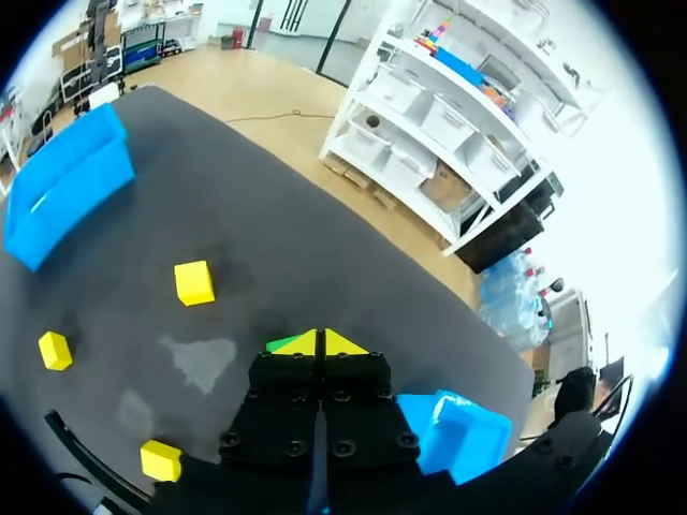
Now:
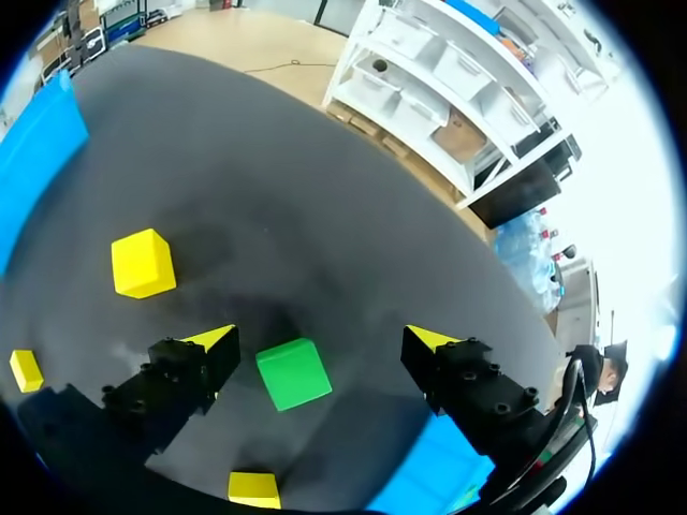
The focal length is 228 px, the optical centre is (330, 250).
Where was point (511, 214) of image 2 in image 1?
[497, 256]
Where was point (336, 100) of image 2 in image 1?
[332, 153]
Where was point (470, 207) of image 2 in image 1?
[456, 253]
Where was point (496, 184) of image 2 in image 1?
[479, 229]
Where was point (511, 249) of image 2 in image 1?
[497, 290]
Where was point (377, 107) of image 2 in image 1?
[369, 161]
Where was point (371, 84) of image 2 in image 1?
[365, 138]
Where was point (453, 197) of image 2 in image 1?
[439, 245]
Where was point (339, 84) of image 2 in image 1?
[336, 137]
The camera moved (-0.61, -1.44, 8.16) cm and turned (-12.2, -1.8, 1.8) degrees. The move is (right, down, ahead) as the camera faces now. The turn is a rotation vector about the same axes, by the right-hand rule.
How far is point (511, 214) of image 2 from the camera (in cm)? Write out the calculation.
Match in image 1: (497, 256)
Lens distortion: too large to triangulate
Depth ≈ 118.1 cm
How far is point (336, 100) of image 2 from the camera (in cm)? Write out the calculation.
Match in image 1: (332, 153)
Lens distortion: too large to triangulate
Depth ≈ 122.7 cm
